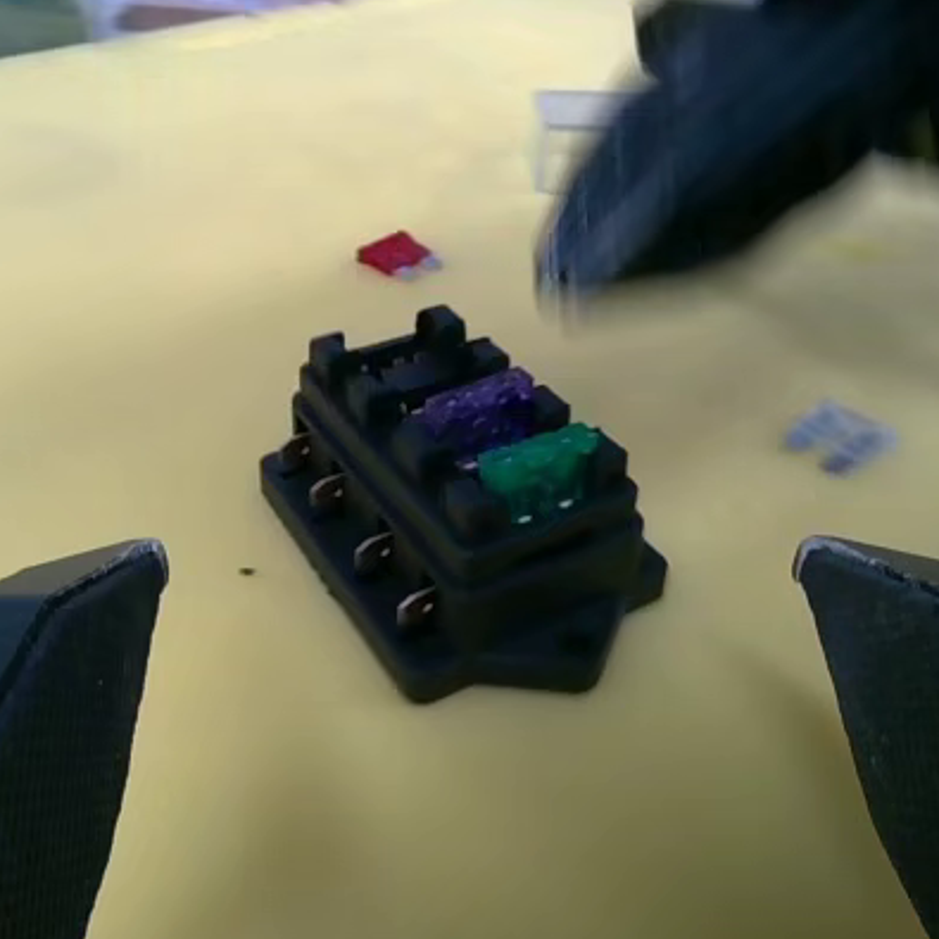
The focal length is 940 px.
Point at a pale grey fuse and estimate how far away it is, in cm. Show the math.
Location: (837, 429)
Opposite edges: (797, 420), (874, 458)
Size in pixels = √((874 − 797)² + (458 − 420)²) = 86 px
Actual size ≈ 1.8 cm
Depth = focal length × actual size / size in pixels = 940 × 1.8 / 86 = 19.7 cm
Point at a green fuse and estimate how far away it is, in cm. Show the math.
Location: (540, 467)
Opposite edges: (539, 436), (562, 508)
Size in pixels = √((562 − 539)² + (508 − 436)²) = 76 px
Actual size ≈ 1.2 cm
Depth = focal length × actual size / size in pixels = 940 × 1.2 / 76 = 14.8 cm
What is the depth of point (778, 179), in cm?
13.4
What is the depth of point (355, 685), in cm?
15.7
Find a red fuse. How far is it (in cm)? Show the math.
Location: (398, 253)
Opposite edges: (364, 265), (425, 247)
Size in pixels = √((425 − 364)² + (265 − 247)²) = 64 px
Actual size ≈ 1.9 cm
Depth = focal length × actual size / size in pixels = 940 × 1.9 / 64 = 27.9 cm
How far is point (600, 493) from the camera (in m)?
0.152
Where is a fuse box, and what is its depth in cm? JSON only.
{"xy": [459, 517], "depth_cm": 14.8}
